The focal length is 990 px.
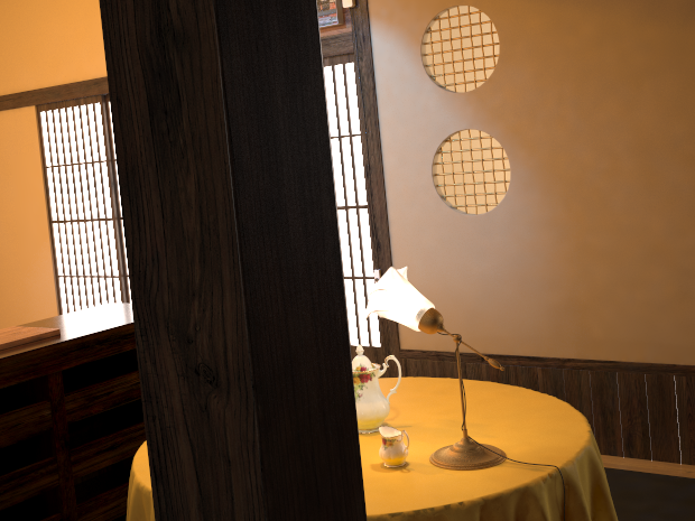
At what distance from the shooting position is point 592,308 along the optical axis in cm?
463

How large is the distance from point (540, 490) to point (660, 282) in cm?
223

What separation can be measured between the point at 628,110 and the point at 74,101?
12.0 feet

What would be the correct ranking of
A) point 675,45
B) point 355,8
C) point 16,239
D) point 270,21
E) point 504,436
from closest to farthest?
1. point 270,21
2. point 504,436
3. point 675,45
4. point 355,8
5. point 16,239

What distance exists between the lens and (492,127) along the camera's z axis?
4763 mm

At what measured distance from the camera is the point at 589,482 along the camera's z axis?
105 inches

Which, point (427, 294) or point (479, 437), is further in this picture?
point (427, 294)

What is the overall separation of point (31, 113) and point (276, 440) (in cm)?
647

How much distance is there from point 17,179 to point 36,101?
2.00 ft

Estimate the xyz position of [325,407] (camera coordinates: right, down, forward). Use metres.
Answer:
(-0.02, 0.10, 0.69)

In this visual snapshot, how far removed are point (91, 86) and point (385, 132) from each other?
88.0 inches

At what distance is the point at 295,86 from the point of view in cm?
67

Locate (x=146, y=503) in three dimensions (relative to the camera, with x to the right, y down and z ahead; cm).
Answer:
(-53, 64, 262)

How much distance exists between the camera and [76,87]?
6.35 metres

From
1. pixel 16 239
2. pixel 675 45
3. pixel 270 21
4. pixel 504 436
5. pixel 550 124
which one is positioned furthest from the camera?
pixel 16 239

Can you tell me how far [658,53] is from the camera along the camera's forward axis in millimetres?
4285

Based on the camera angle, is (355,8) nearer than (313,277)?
No

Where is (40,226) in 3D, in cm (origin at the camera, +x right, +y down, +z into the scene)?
(-213, -23, 677)

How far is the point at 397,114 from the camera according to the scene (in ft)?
16.5

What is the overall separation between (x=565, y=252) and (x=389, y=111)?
44.9 inches

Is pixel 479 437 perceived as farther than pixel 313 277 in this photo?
Yes

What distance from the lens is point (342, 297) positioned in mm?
712

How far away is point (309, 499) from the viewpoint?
2.22 feet
